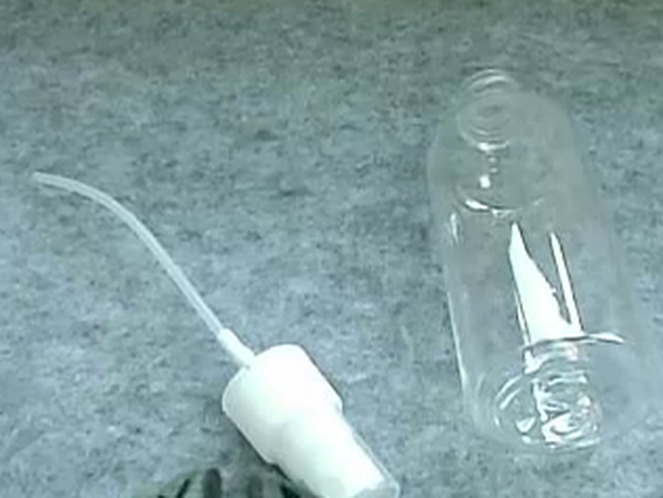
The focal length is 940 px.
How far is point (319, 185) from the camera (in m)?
0.277
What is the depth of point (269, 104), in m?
0.303
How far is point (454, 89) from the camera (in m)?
0.305
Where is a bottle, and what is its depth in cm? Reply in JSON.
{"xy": [557, 364], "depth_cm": 23.3}
